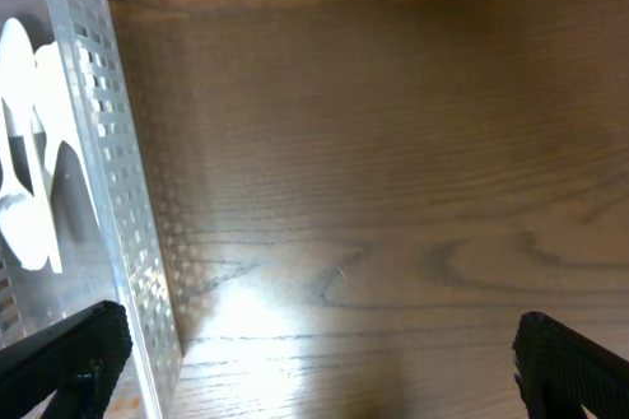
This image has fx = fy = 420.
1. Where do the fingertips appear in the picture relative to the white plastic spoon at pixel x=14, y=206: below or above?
below
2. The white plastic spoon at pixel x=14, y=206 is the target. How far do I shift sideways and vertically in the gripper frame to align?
20.7 cm to the left / 5.6 cm down
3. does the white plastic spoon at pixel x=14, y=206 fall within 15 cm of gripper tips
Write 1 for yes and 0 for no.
0
